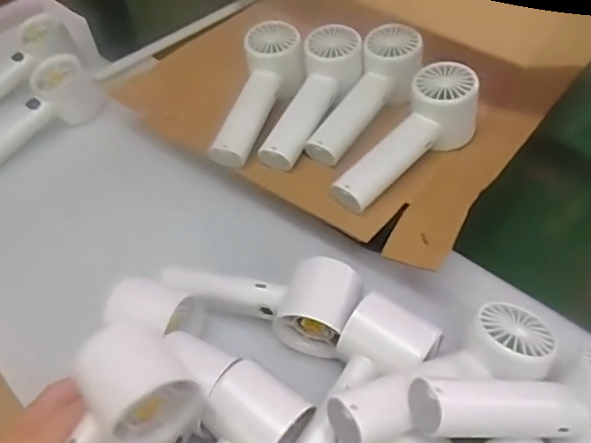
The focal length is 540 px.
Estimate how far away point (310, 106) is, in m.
0.494
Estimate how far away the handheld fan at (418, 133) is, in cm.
47.3
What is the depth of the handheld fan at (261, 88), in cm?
52.3
